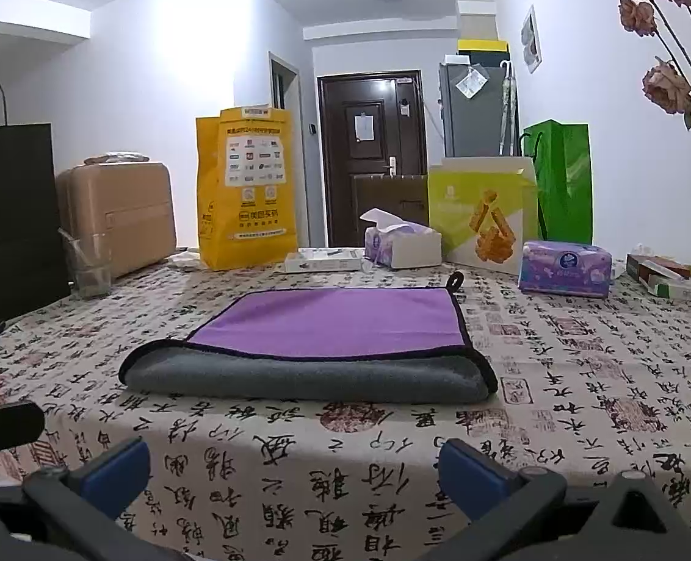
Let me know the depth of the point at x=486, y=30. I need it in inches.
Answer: About 137.3 in.
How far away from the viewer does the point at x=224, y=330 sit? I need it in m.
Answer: About 0.472 m.
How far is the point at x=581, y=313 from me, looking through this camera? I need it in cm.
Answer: About 51.4 cm.
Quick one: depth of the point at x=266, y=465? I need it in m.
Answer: About 0.261 m.
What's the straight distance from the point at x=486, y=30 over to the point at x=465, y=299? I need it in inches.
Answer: About 152.2 in.
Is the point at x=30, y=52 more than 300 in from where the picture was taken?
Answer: Nope.
